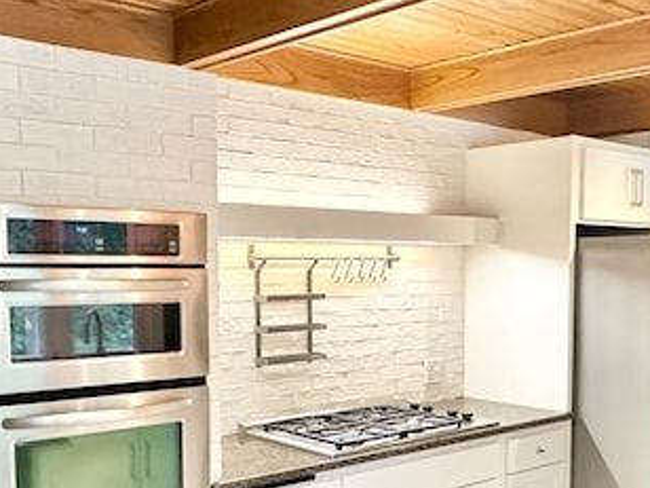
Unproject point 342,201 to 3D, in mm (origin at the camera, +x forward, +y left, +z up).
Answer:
(4041, -88, 191)

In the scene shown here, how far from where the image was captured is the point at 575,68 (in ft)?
11.8

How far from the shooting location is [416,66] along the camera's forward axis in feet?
13.7

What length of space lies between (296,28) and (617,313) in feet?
6.81

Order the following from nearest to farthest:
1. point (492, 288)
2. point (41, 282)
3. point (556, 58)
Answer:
1. point (41, 282)
2. point (556, 58)
3. point (492, 288)

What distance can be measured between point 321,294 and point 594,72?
149 centimetres

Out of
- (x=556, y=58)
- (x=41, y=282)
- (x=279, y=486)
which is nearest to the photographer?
(x=41, y=282)

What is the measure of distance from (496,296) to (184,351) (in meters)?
2.09

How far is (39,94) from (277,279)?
4.85 feet

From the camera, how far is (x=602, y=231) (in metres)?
4.40

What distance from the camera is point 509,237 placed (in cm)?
429

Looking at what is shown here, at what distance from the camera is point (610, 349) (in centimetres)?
393

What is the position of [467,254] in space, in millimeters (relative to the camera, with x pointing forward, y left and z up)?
(4507, -758, -60)

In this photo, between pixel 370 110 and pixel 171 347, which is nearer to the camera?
pixel 171 347

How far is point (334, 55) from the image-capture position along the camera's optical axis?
3.98m

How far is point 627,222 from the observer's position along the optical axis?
429cm

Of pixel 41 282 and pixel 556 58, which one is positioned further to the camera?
pixel 556 58

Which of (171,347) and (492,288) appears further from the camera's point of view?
(492,288)

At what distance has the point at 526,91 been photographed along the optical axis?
3.83 meters

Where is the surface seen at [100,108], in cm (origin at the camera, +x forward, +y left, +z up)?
(266, 67, 40)

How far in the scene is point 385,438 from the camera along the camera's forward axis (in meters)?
3.34

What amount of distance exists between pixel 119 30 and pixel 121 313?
1200mm

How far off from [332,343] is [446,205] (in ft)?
3.29
